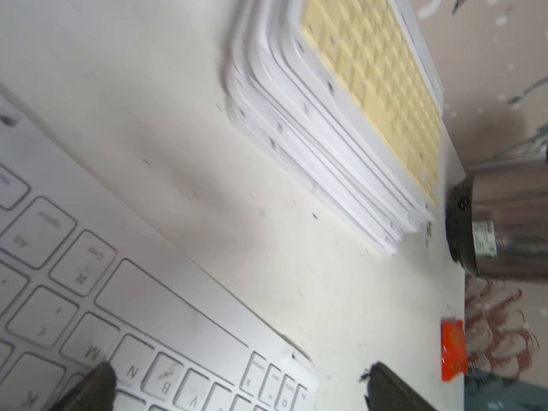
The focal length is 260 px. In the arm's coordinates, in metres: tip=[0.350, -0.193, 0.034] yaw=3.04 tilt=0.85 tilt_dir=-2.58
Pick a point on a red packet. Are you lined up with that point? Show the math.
Red packet: at (453, 332)
Spot straight below the gripper: (201, 351)
Gap right in the image ≈ 0.427 m
Gap up in the image ≈ -0.092 m, ignoring height (the point only appears above the landing spot because of the viewpoint)
Image right, in the arm's axes = (cos(yaw), sin(yaw)) = (cos(3.04), sin(3.04)) = (-0.995, 0.101)
Image up, in the arm's axes = (-sin(yaw), cos(yaw)) = (-0.101, -0.995)
Move = gap right × image right + gap up × image up = 0.427 × (-0.995, 0.101) + (-0.092) × (-0.101, -0.995) = (-0.416, 0.135) m
New position = tip + move = (0.350, -0.193) + (-0.416, 0.135) = (-0.066, -0.058) m
Distance to move = √((-0.416)² + 0.135²) = 0.437 m
Lined up (within 0.02 m)? 0.437 ≥ 0.02, so no
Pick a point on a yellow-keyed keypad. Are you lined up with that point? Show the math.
Yellow-keyed keypad: at (351, 25)
Spot straight below the gripper: (201, 351)
Gap right in the image ≈ 0.083 m
Gap up in the image ≈ 0.158 m
Image right, in the arm's axes = (cos(yaw), sin(yaw)) = (cos(3.04), sin(3.04)) = (-0.995, 0.101)
Image up, in the arm's axes = (-sin(yaw), cos(yaw)) = (-0.101, -0.995)
Move = gap right × image right + gap up × image up = 0.083 × (-0.995, 0.101) + 0.158 × (-0.101, -0.995) = (-0.099, -0.149) m
New position = tip + move = (0.350, -0.193) + (-0.099, -0.149) = (0.251, -0.342) m
Distance to move = √((-0.099)² + (-0.149)²) = 0.179 m
Lined up (within 0.02 m)? 0.179 ≥ 0.02, so no
